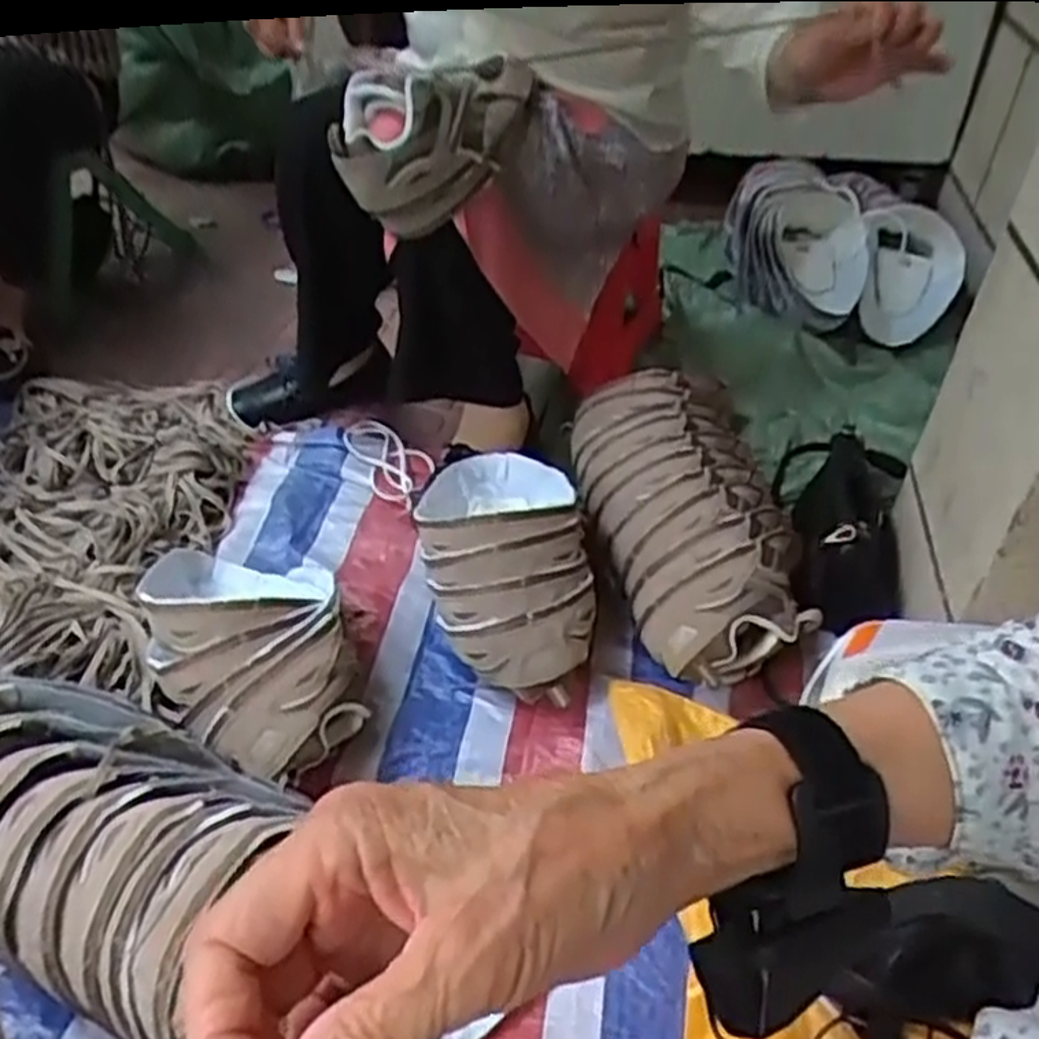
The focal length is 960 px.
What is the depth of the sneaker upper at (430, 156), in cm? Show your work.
Endpoints: (327, 131), (506, 131)
Real size ≈ 18.1 cm
Apparent size = 506 − 327 = 179 px
Distance = focal length × real size ÷ apparent size = 960 × 18.1 ÷ 179 = 97.1 cm
